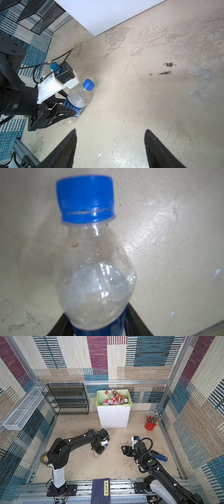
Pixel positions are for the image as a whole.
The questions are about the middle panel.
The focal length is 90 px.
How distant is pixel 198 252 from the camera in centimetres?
11.6

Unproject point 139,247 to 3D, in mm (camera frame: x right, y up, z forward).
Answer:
(28, 5, 104)

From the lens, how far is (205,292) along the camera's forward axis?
0.480 feet

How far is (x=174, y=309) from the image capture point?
157mm

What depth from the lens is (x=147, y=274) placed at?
122 millimetres

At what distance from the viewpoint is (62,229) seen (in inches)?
3.36

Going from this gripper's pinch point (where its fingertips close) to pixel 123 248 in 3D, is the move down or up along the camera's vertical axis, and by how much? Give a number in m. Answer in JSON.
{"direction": "up", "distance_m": 0.051}

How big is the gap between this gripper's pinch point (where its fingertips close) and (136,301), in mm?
69

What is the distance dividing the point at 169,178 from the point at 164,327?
0.202m

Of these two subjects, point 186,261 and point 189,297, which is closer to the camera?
point 186,261

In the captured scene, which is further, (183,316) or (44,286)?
(183,316)

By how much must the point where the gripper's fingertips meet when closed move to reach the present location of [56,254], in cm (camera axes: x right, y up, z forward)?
(-4.7, 4.6, 0.1)

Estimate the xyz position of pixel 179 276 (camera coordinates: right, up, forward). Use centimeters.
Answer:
(8.2, -2.8, 12.9)

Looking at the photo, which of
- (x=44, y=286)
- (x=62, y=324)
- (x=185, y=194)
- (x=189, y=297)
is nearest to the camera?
(x=62, y=324)

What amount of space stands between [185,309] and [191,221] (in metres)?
0.126

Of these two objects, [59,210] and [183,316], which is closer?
[59,210]

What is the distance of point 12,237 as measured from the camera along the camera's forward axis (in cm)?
8.2

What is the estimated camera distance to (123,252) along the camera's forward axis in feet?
0.342

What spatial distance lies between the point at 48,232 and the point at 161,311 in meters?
0.185

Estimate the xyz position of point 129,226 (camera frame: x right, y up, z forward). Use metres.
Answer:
(0.016, 0.023, 0.093)

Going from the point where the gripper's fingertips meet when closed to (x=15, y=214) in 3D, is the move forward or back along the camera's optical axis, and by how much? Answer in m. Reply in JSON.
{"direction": "back", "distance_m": 0.021}

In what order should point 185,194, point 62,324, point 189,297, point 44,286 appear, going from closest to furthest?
point 62,324, point 185,194, point 44,286, point 189,297

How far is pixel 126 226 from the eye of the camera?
0.093 metres

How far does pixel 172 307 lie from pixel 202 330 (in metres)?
0.089

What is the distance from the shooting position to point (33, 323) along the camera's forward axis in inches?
5.55

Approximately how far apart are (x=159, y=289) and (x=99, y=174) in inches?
5.49

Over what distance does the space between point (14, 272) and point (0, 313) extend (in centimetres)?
8.9
